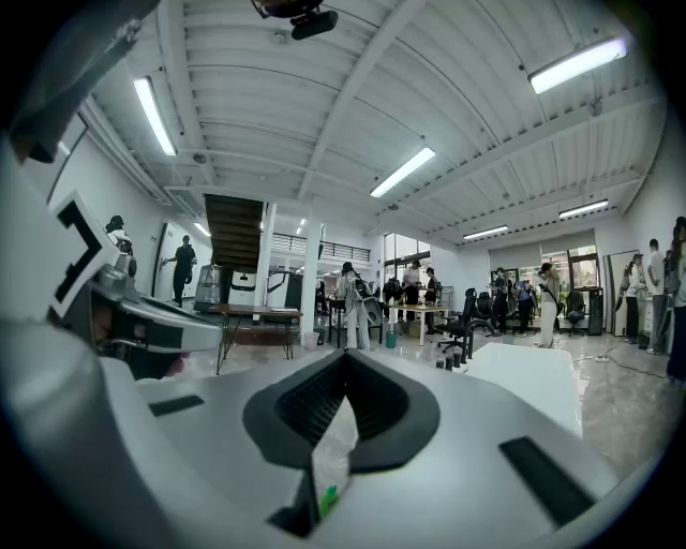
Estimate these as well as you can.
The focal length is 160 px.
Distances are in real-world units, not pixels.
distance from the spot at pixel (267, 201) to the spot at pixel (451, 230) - 187.8 in
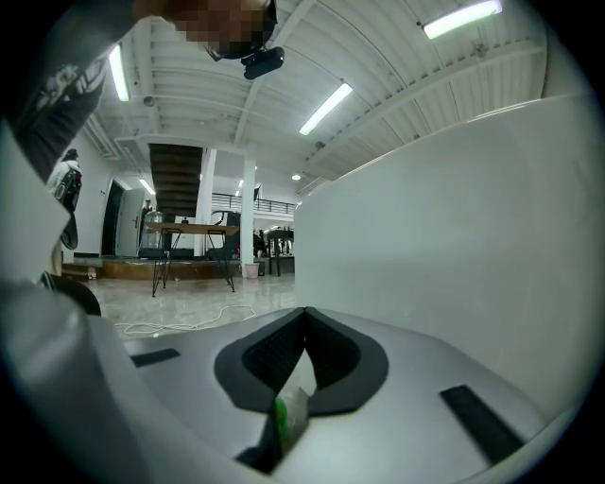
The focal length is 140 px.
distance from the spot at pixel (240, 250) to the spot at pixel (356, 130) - 133.7 in
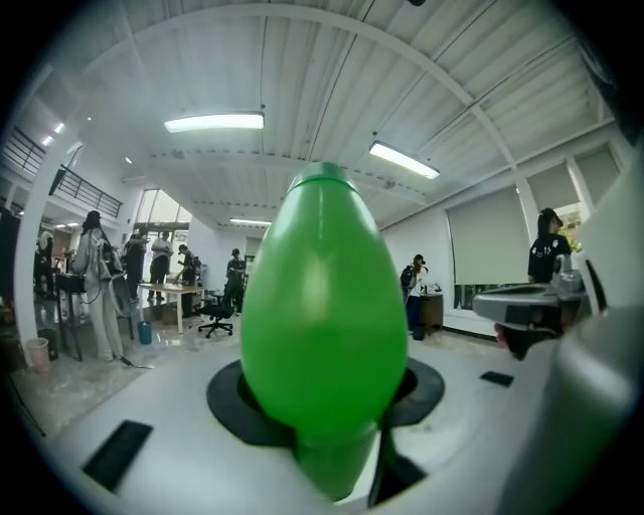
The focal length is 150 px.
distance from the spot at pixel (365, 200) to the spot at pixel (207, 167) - 137.0 in
